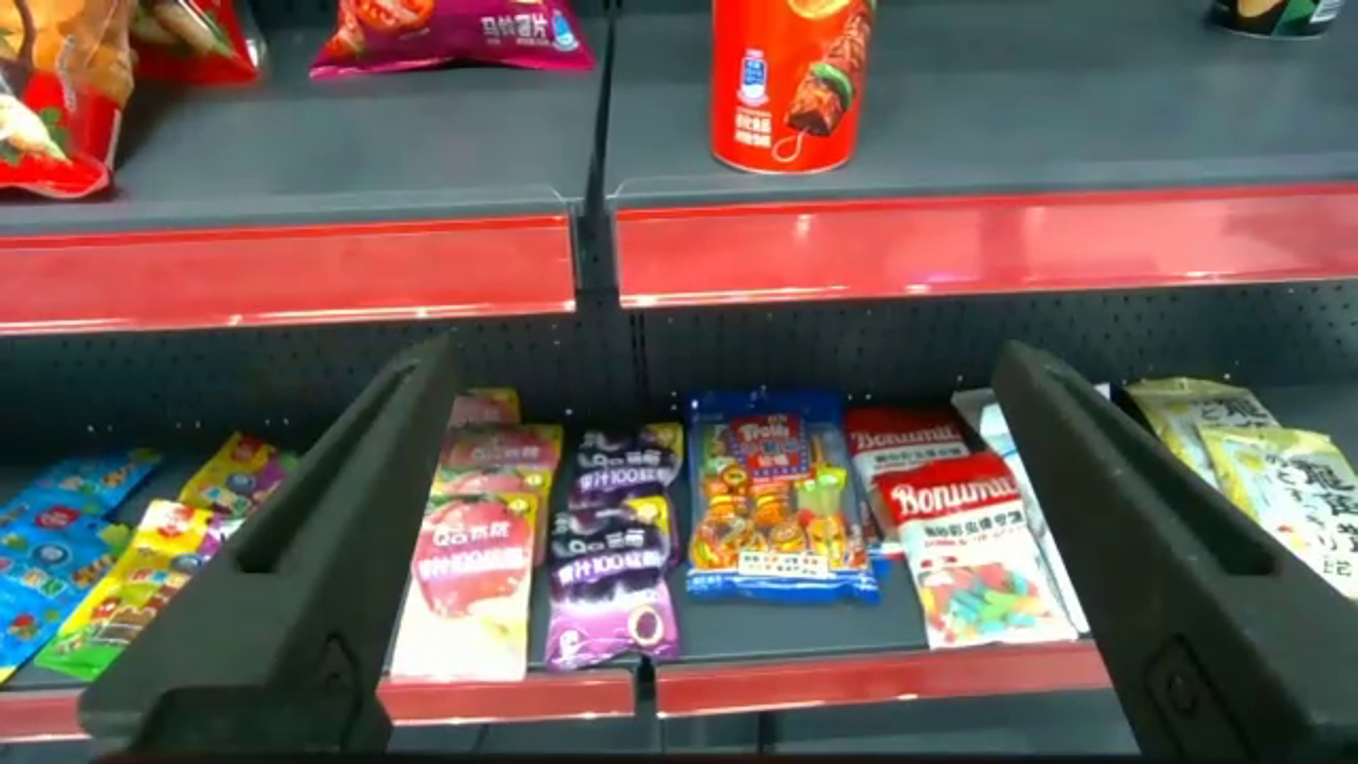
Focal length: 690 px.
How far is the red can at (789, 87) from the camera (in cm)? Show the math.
Actual size ≈ 6.2 cm
Edge pixels: (711, 87), (862, 87)
Size in the image = 862 − 711 = 151 px
Depth = focal length × actual size / size in the image = 690 × 6.2 / 151 = 28.3 cm
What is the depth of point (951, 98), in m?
0.348
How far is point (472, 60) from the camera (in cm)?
41.9
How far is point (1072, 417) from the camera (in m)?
0.103
